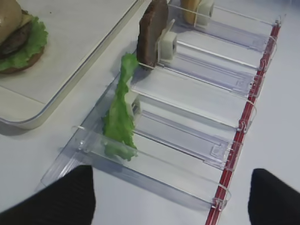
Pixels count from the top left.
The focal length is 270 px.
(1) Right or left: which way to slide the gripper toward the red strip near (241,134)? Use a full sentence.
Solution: Measured against the claw, the red strip near (241,134) lies right.
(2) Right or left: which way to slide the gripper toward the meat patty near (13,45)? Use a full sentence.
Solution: Measured against the claw, the meat patty near (13,45) lies left.
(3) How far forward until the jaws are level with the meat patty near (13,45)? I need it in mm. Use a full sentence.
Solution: To be level with the meat patty near (13,45), the gripper must still advance 263 millimetres.
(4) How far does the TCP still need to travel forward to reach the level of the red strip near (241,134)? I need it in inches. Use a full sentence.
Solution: For the fingertips to be even with the red strip near (241,134), the arm must advance 8.3 inches.
